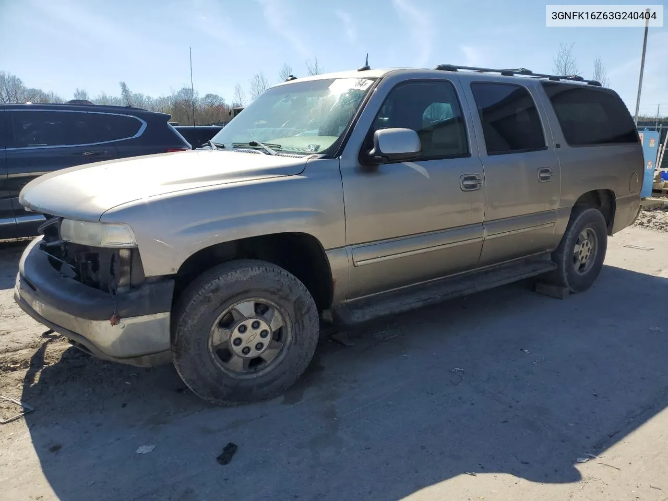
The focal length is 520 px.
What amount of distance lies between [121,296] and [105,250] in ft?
0.93

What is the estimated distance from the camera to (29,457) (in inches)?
102

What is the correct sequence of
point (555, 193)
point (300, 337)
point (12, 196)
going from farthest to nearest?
point (12, 196) → point (555, 193) → point (300, 337)

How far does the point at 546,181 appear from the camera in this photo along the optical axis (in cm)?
445

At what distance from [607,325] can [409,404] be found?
7.52 ft

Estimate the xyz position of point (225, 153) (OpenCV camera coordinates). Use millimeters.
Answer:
(-759, -679, 3611)

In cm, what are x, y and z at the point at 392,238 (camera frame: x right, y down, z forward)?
(39, -8, 350)

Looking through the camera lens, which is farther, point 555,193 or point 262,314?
point 555,193

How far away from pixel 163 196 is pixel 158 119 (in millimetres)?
4932

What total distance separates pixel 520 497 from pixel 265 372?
4.98 feet

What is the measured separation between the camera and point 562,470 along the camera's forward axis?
99.6 inches

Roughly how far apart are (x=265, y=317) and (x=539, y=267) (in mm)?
2806

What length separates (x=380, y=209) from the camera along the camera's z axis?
133 inches

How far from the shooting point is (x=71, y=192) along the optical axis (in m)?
2.86

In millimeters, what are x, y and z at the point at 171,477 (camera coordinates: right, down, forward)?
(-773, 1082, 2471)

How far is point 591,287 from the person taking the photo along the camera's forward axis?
17.9ft

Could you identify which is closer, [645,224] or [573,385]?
[573,385]

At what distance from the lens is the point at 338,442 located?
2.75 meters

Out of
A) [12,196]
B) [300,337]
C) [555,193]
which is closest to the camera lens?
[300,337]

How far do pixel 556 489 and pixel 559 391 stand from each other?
1005mm

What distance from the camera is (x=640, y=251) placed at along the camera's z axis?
703 cm

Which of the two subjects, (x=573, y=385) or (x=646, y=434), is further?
(x=573, y=385)

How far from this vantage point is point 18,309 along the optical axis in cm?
452
